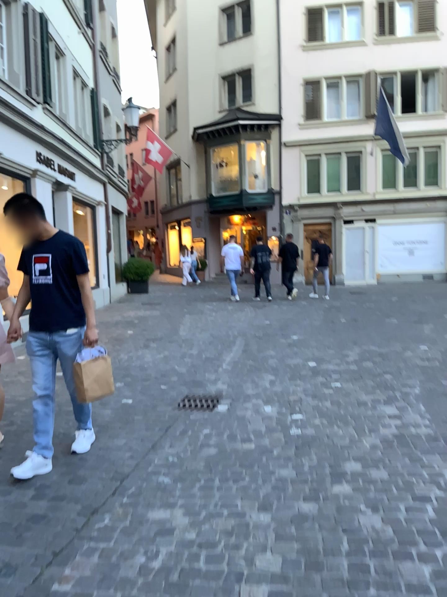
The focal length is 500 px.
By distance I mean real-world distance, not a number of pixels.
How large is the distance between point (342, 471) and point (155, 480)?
3.58 feet

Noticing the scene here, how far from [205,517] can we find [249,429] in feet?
4.19

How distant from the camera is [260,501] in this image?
261 cm

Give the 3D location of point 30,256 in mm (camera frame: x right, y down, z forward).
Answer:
(-1223, -225, 3170)

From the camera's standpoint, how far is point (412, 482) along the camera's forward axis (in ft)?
8.95

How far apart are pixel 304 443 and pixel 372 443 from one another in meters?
0.44

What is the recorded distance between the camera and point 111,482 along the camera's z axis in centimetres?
291

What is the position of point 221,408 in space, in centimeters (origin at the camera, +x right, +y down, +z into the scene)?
(-1, 100, 430)

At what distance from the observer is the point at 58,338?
319cm

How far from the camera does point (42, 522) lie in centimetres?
248

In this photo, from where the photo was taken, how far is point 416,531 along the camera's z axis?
226 cm

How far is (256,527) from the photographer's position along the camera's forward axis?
236 centimetres

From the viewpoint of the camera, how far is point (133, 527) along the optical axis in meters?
2.43

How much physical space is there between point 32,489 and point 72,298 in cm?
113

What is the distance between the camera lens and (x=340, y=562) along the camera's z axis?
6.70 ft

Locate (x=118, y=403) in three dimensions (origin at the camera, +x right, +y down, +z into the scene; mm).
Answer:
(-930, 997, 4465)
